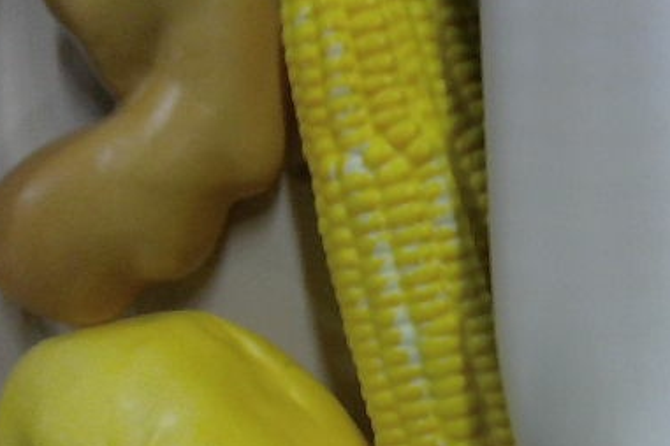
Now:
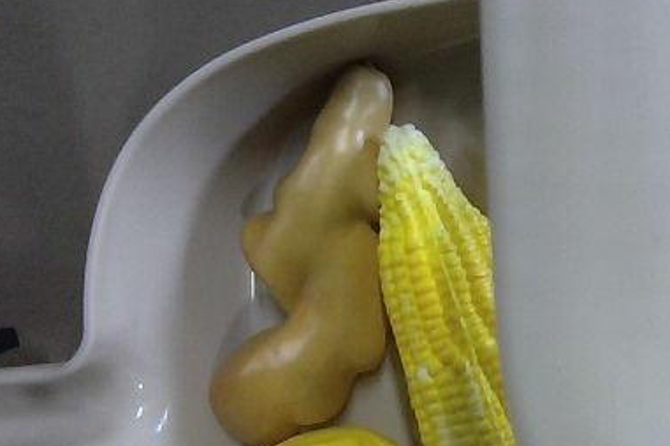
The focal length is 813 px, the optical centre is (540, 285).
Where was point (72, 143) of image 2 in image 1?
out of view
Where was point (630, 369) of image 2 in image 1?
moved
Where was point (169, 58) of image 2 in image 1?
out of view
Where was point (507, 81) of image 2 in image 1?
moved
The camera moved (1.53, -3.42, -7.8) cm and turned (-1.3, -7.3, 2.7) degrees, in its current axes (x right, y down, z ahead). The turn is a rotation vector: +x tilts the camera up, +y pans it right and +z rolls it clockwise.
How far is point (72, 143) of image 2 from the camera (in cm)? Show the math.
Same point in image 1: out of view, so can't triangulate
Depth: about 29.3 cm
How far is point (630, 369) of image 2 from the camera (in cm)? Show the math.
Same point in image 1: it moved, so can't triangulate
Depth: about 10.1 cm
